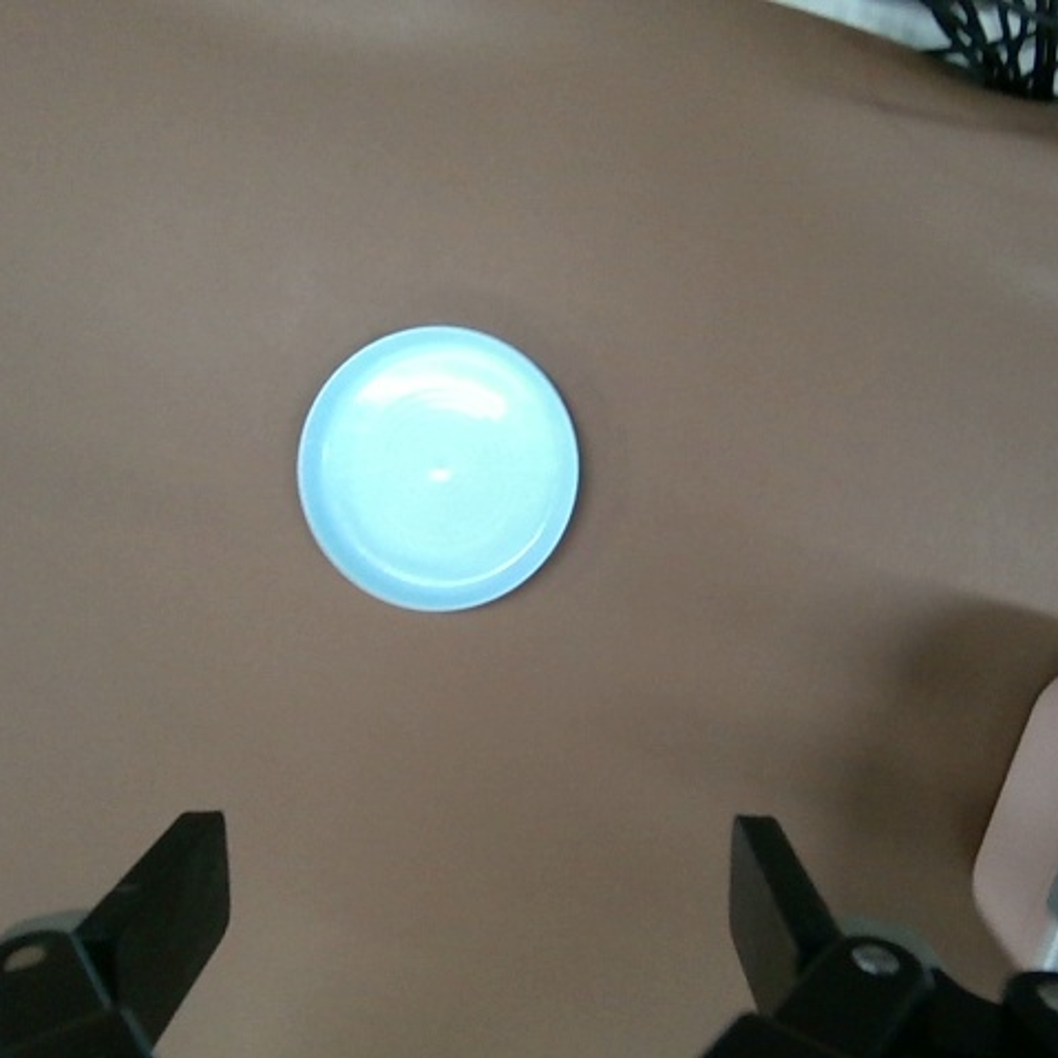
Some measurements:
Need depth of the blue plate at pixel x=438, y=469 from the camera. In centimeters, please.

57.3 cm or so.

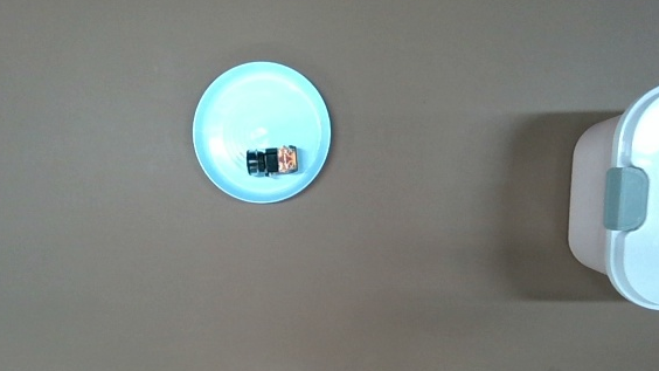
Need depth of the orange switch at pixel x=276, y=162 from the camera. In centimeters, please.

59.8 cm or so.

